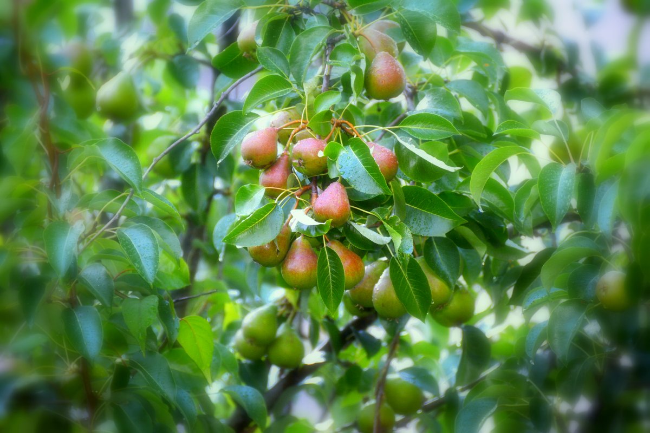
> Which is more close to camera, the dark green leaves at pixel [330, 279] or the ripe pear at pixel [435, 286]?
The dark green leaves.
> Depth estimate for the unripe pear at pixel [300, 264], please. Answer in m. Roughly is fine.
About 1.07 m.
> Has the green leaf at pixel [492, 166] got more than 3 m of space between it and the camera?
No.
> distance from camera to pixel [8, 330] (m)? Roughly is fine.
About 1.07 m.
